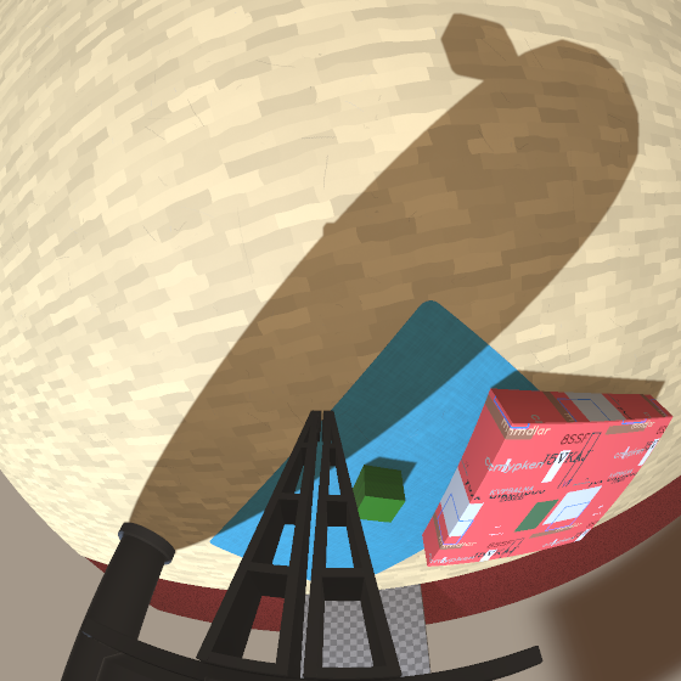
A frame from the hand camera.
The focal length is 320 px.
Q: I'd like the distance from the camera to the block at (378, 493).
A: about 22.0 cm
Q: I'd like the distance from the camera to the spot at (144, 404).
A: about 22.8 cm
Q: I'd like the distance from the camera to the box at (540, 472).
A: about 19.5 cm
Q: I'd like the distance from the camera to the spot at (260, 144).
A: about 15.0 cm
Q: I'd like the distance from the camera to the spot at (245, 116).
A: about 14.2 cm
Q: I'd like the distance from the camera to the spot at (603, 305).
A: about 18.2 cm
